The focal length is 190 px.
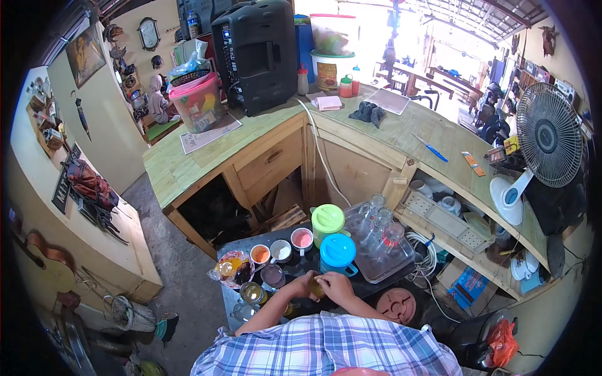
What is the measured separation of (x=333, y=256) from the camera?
0.558 metres

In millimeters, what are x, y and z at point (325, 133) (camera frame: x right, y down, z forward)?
(101, -249, 935)

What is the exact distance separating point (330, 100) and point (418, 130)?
460 mm

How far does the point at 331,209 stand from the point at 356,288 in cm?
35.4

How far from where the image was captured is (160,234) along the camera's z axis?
171.4 centimetres

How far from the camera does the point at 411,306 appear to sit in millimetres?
909

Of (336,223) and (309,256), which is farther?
(309,256)

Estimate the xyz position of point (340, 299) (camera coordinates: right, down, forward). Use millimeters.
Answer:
(97, 315, 450)

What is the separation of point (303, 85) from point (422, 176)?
84.3cm

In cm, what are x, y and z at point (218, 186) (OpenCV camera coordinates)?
(-35.4, 1.3, 74.0)

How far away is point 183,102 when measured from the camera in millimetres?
696

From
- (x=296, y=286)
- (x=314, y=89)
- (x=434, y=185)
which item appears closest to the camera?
(x=296, y=286)

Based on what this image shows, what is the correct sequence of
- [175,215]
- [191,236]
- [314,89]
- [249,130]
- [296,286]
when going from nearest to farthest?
[296,286]
[175,215]
[191,236]
[249,130]
[314,89]

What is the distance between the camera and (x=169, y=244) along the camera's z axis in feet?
5.344

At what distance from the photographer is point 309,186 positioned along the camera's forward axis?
1.347 m

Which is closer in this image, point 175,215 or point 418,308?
point 175,215

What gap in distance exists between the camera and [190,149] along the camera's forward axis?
76.2 cm

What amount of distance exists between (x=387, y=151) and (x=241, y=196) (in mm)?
672

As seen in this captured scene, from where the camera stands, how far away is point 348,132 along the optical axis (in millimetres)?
821

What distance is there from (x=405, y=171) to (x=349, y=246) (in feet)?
1.321

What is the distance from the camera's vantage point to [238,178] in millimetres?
803

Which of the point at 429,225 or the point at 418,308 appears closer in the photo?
the point at 429,225

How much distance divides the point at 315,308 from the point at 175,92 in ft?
3.753
